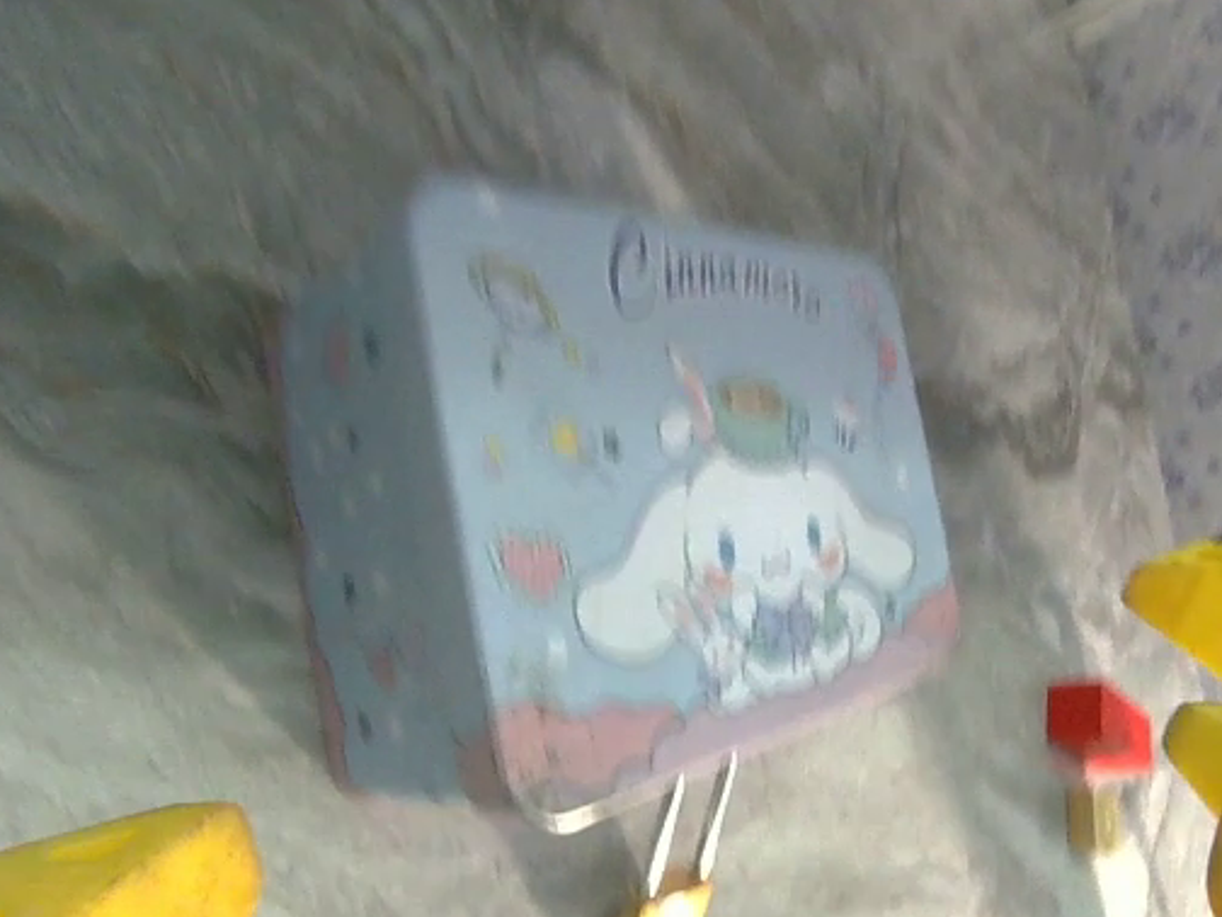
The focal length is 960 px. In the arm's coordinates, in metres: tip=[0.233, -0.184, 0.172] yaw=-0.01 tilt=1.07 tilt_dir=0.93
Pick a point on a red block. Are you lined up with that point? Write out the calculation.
Red block: at (1104, 728)
Where the gripper would land if lowered vertically: (173, 839)
Gap right in the image ~ 0.409 m
Gap up in the image ~ 0.050 m
Image right, in the arm's axes = (cos(yaw), sin(yaw)) = (cos(-0.01), sin(-0.01)) = (1.000, -0.010)
Image up, in the arm's axes = (-sin(yaw), cos(yaw)) = (0.010, 1.000)
Move = gap right * image right + gap up * image up = 0.409 * (1.000, -0.010) + 0.050 * (0.010, 1.000) = (0.409, 0.046) m
Goal = tip + move = (0.233, -0.184) + (0.409, 0.046) = (0.642, -0.138) m
Length of the move = sqrt(0.409**2 + 0.046**2) = 0.412 m
Lined up (within 0.02 m)? 0.412 >= 0.02, so no
